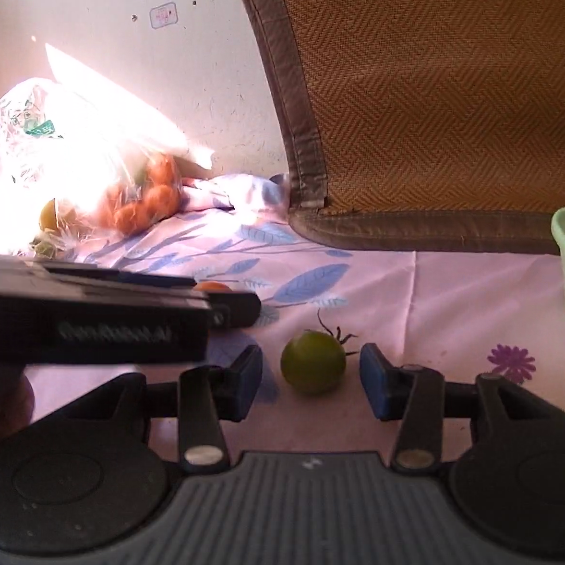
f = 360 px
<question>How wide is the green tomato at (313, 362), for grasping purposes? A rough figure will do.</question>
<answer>roughly 0.03 m</answer>
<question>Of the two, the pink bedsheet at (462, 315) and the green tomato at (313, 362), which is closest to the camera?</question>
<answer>the green tomato</answer>
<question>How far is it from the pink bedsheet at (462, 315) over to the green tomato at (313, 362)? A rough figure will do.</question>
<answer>roughly 0.09 m</answer>
